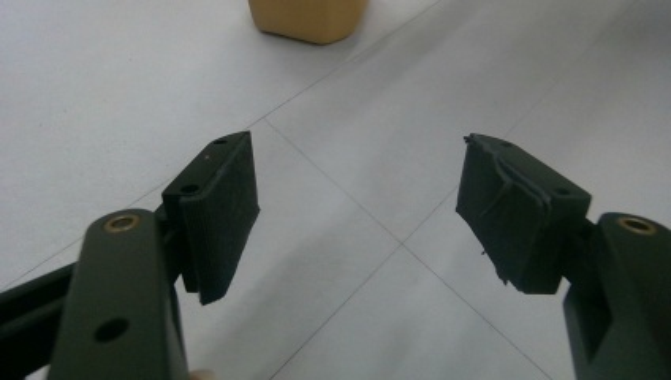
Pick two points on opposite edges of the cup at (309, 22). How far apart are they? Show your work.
Actual size ≈ 6.1 cm
Opposite edges: (253, 22), (360, 22)
Size in pixels = 360 − 253 = 107 px
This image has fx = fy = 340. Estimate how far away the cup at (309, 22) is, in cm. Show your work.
Distance from the camera = focal length × actual size ÷ size in pixels = 340 × 6.1 ÷ 107 = 19.4 cm
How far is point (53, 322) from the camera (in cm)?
6.3
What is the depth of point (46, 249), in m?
0.136
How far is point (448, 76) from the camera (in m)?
0.194
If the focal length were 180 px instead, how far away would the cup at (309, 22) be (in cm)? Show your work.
Distance from the camera = focal length × actual size ÷ size in pixels = 180 × 6.1 ÷ 107 = 10.3 cm
